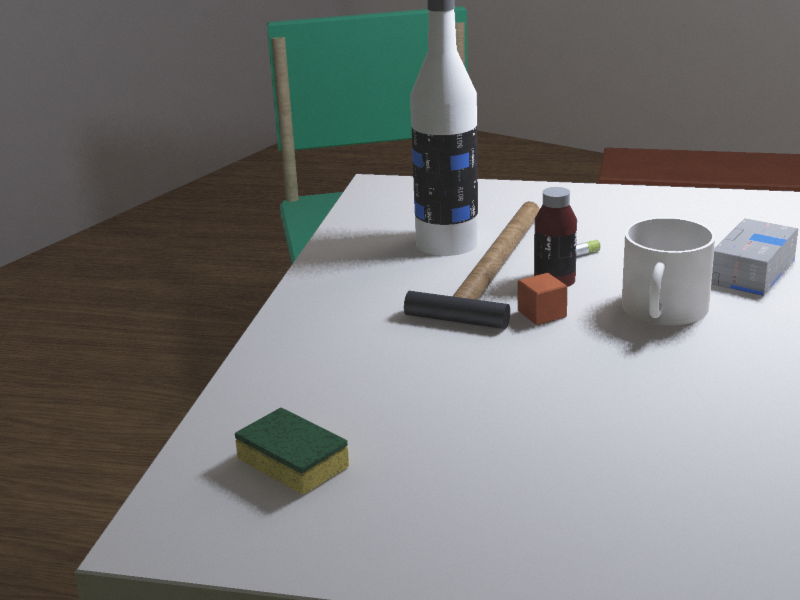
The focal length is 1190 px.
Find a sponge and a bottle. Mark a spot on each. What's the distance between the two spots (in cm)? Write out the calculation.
Sponge: at (292, 450), depth ~ 100.1 cm
Bottle: at (444, 143), depth ~ 134.5 cm
Difference across the image ~ 33.5 cm
Depth difference = 134.5 - 100.1 = 34.4 cm
Distance = sqrt(difference across the image**2 + depth difference**2) = sqrt(33.5**2 + 34.4**2) = 48.0 cm
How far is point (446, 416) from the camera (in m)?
1.091
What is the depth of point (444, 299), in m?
1.248
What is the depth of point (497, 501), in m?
0.972
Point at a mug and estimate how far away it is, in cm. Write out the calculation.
Location: (667, 274)
Opposite edges: (623, 269), (711, 273)
Apparent span = sqrt((711 - 623)**2 + (273 - 269)**2) = 88 px
True span ~ 8.9 cm
Depth = focal length * true span / apparent span = 1190 * 8.9 / 88 = 120.4 cm
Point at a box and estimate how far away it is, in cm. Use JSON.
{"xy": [754, 256], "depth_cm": 127.7}
